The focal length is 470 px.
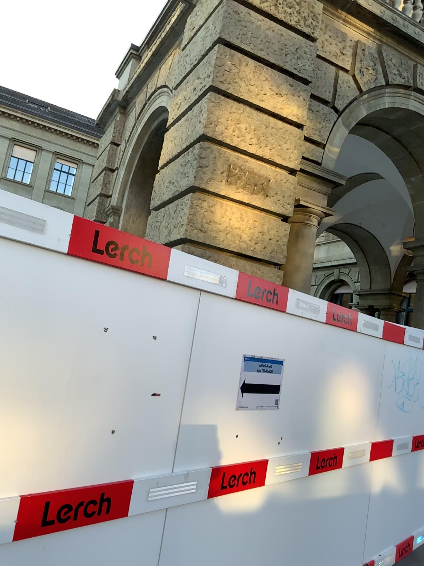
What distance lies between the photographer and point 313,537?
3186 mm

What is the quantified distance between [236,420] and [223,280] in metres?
0.77

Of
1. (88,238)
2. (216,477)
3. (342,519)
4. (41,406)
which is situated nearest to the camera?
(41,406)

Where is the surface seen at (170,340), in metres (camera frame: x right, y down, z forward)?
(-0.19, 0.29, 2.15)

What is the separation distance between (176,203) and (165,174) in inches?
17.6

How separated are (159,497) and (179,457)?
190 mm

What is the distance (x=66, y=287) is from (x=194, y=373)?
2.70 ft

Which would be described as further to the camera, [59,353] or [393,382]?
[393,382]

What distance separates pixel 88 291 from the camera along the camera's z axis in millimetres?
1817

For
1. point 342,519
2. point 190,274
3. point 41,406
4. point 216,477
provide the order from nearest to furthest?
1. point 41,406
2. point 190,274
3. point 216,477
4. point 342,519

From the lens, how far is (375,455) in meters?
3.96

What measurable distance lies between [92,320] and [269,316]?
1189 mm

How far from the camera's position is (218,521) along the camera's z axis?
243cm

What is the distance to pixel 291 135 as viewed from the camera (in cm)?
498

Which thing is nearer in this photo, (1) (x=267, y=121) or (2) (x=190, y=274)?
(2) (x=190, y=274)

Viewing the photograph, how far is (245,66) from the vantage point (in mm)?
4777

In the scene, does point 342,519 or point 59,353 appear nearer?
point 59,353

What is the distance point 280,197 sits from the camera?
4871mm

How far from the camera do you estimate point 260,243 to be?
473cm

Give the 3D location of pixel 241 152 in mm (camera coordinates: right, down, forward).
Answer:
(292, -1230, 4668)

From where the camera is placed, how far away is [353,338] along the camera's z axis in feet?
11.7

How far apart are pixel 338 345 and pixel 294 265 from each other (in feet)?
5.53

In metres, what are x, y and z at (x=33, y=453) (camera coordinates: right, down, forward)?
(-0.62, 0.62, 1.65)
